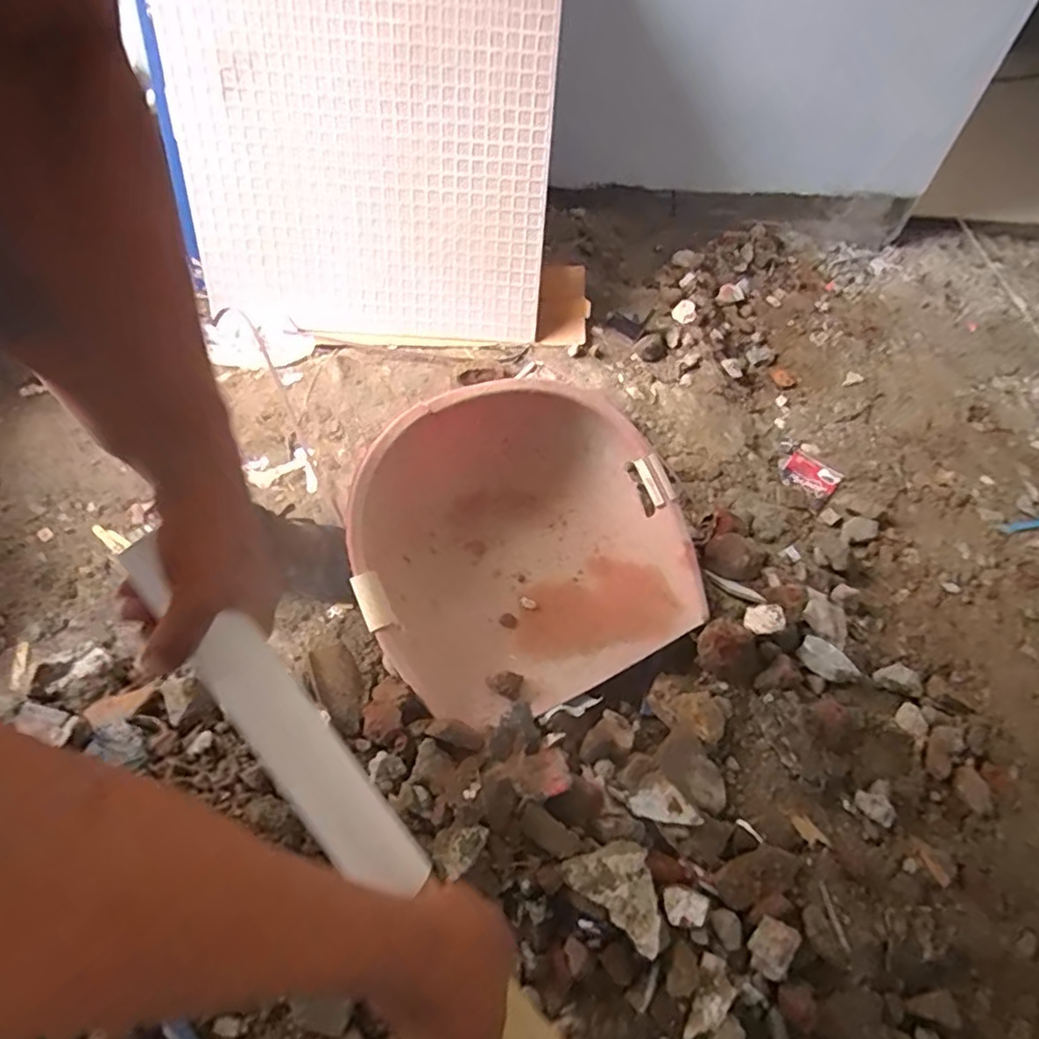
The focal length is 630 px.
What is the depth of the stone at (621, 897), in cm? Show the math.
Edge pixels: (564, 861), (660, 952)
True size ≈ 13.7 cm
Size in the image = √((660 - 564)² + (952 - 861)²) = 132 px
Depth = focal length × true size / size in the image = 630 × 13.7 / 132 = 65.4 cm
